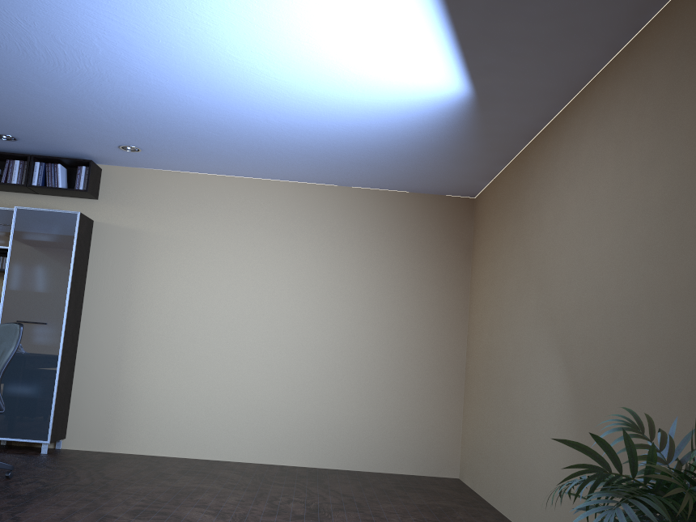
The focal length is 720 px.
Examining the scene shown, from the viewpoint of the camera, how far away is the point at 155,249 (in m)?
7.70

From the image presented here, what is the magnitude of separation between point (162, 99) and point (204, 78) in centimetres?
68

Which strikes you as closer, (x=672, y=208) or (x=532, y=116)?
(x=672, y=208)

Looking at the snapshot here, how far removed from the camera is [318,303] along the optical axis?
7.71 m

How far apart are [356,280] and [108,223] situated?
2740 mm

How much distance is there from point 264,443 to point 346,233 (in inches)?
94.4

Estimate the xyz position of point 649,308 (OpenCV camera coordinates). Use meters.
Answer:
(1.48, 0.24, 3.53)

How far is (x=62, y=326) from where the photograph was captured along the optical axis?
7100 millimetres

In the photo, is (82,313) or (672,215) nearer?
(672,215)

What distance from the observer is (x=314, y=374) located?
7604 mm

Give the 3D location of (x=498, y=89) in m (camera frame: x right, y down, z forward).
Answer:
(1.03, -1.17, 4.89)

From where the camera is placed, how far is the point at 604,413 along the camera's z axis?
3.96 metres

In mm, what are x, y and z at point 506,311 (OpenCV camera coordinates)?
(1372, 435, 6215)

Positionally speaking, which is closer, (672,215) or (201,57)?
(672,215)

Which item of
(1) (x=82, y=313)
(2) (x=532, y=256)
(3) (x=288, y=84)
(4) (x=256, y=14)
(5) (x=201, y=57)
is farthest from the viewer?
(1) (x=82, y=313)

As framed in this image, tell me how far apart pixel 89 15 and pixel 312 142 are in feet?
8.12

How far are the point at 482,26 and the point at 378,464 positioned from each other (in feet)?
16.1

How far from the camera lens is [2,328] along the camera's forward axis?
19.0 feet

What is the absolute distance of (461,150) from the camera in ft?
20.7

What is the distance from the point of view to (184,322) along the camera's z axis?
761cm

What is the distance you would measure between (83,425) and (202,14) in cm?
491

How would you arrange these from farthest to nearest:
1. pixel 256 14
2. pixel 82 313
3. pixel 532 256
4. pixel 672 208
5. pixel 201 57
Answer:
pixel 82 313 → pixel 532 256 → pixel 201 57 → pixel 256 14 → pixel 672 208

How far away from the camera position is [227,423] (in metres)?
7.49
